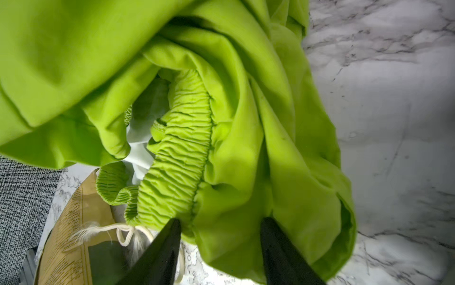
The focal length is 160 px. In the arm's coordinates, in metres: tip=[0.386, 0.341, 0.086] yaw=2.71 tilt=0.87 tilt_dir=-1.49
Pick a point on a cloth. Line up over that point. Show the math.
Cloth: pixel (229, 46)
Spot straight below the gripper: (219, 228)
Offset right in the picture ~ 0.025 m
Offset up in the picture ~ 0.085 m
Picture right, in the arm's axes = (cos(yaw), sin(yaw)) = (cos(2.71), sin(2.71)) = (-0.908, 0.418)
Picture up, in the arm's axes = (-sin(yaw), cos(yaw)) = (-0.418, -0.908)
Move = offset right * picture right + offset up * picture up = 0.025 * (-0.908, 0.418) + 0.085 * (-0.418, -0.908) = (-0.058, -0.067) m
New position = tip + move = (0.386, 0.341) + (-0.058, -0.067) = (0.328, 0.274) m
Distance to move = sqrt((-0.058)**2 + (-0.067)**2) = 0.089 m
Lined up before the move (within 0.02 m)? 0.089 >= 0.02, so no
